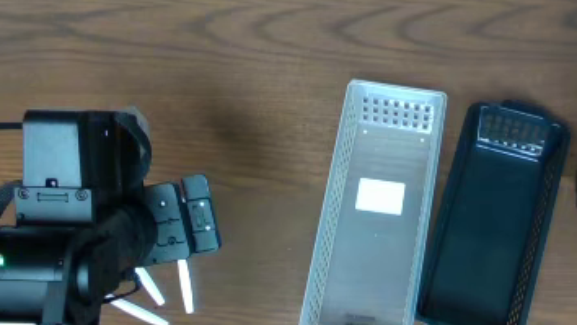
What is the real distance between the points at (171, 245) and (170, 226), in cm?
1.6
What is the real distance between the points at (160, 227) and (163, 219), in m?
0.007
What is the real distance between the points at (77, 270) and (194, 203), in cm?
19.2
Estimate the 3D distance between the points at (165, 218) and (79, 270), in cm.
17.1
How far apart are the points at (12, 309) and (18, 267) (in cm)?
2.5
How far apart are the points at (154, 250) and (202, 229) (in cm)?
4.4
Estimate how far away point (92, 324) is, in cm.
46.6
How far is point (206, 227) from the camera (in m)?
0.629
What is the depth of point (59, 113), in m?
0.474
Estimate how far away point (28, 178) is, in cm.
48.0
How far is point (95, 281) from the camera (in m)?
0.454
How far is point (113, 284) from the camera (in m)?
0.486
